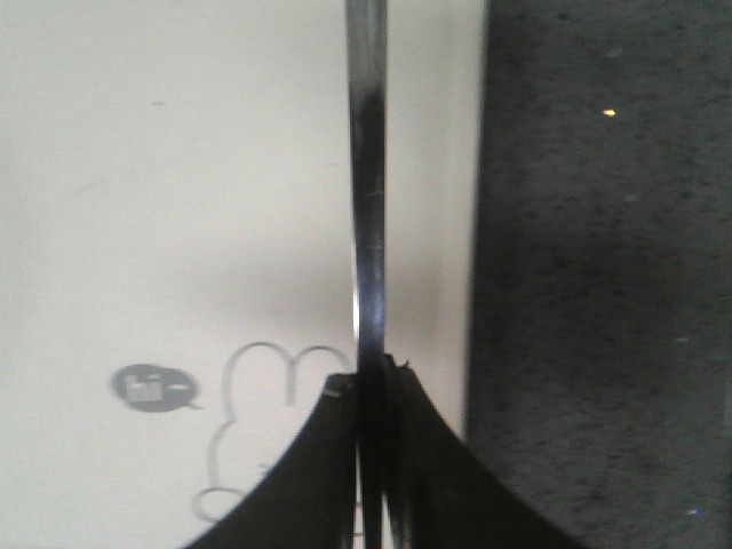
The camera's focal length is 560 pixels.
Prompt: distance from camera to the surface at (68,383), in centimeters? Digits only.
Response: 21.0

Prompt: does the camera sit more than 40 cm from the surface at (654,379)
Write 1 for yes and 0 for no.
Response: 0

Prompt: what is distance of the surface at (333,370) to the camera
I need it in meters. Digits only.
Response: 0.210

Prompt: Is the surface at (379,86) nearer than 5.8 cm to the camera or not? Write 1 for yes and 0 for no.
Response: 0

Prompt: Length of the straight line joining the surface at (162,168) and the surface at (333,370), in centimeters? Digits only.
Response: 9.7

